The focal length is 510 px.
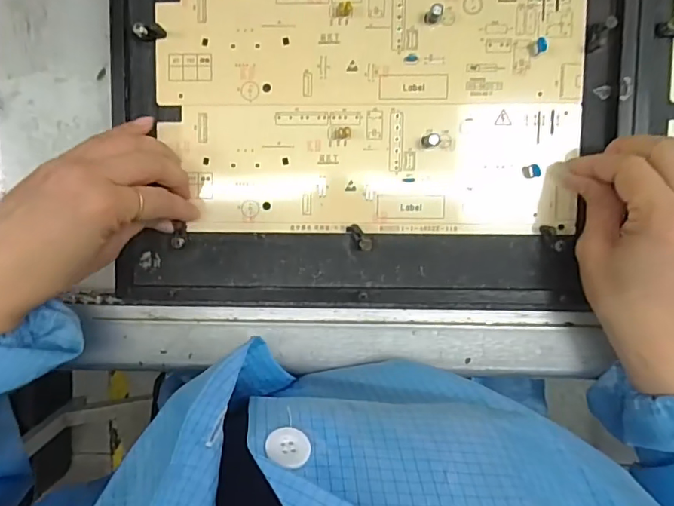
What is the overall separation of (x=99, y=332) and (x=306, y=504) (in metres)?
0.228

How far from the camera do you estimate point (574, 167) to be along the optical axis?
346mm

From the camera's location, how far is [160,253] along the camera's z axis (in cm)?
36.0

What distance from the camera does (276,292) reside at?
1.172ft

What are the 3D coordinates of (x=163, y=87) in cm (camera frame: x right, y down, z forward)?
(-12.2, -11.6, 34.6)

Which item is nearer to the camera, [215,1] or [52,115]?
[215,1]

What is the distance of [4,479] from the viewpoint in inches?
11.52

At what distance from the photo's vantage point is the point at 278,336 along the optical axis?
0.357m

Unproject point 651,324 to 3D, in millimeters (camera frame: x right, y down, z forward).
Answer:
(180, 41, 308)

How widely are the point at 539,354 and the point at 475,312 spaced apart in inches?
1.96

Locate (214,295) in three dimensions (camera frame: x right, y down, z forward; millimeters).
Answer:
(-88, 30, 354)

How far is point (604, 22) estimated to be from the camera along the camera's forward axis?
1.128 ft

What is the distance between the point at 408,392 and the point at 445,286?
0.296ft

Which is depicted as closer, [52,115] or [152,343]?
[152,343]

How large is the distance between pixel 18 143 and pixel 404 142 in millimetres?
351

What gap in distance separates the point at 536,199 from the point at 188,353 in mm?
266

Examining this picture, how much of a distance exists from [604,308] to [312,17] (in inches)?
10.46

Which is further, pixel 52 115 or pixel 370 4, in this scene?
pixel 52 115

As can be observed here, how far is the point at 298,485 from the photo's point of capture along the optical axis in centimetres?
20.1

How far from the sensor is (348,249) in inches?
14.16

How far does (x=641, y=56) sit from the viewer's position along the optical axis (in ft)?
1.130
